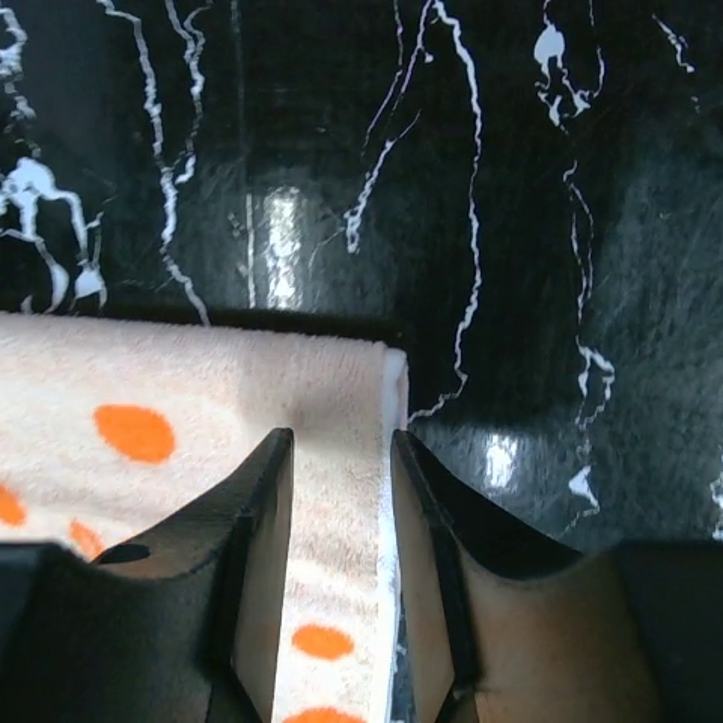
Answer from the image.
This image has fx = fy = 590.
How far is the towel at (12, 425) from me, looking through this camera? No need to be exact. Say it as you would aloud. Eighteen centimetres
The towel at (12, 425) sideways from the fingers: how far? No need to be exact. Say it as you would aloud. Left ten centimetres
